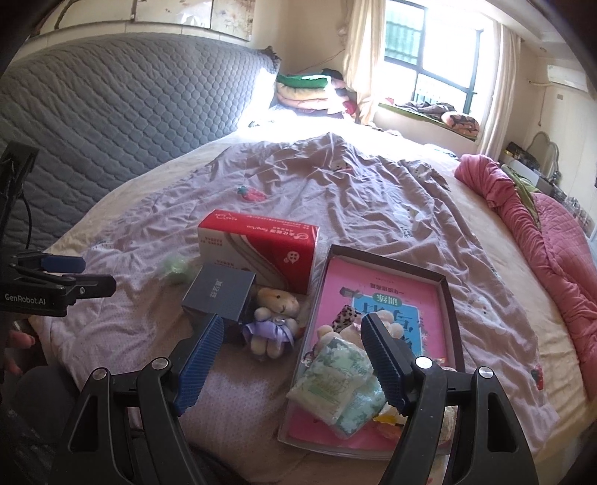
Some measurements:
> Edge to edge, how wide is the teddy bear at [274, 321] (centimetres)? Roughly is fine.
6 cm.
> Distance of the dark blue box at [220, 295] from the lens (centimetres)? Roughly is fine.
26 cm.
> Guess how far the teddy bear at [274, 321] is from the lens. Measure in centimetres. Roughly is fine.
28 cm.
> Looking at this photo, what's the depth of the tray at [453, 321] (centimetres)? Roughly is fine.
29 cm.
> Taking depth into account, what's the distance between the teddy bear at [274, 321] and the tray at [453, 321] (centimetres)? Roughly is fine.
27 cm.
